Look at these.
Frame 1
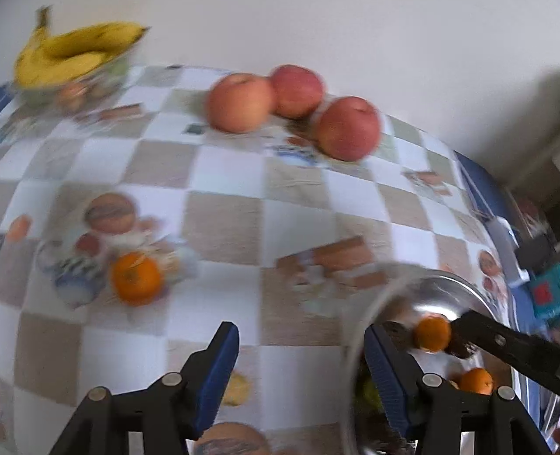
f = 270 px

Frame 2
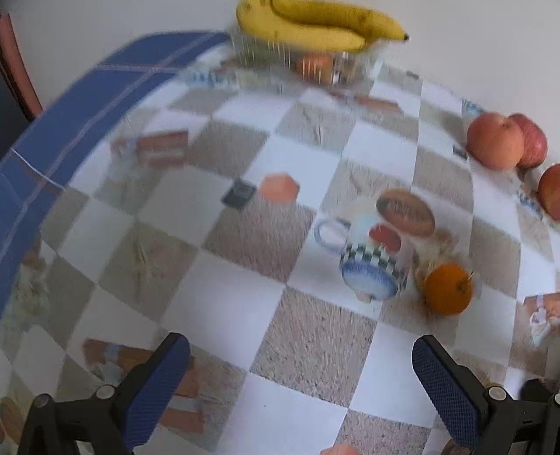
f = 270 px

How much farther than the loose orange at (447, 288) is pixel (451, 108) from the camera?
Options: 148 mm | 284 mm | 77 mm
148 mm
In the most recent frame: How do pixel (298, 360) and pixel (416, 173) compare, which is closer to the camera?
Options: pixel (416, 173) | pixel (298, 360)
pixel (298, 360)
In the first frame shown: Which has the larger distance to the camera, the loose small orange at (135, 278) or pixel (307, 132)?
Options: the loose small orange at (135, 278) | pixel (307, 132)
pixel (307, 132)
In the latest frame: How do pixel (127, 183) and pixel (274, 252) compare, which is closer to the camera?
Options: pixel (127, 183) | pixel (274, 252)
pixel (274, 252)
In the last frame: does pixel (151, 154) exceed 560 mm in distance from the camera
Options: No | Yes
No
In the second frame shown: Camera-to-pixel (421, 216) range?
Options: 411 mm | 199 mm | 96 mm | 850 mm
199 mm
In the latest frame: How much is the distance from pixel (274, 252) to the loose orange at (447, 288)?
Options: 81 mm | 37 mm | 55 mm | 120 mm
120 mm
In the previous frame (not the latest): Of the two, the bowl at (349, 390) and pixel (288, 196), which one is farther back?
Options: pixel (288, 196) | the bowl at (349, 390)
pixel (288, 196)
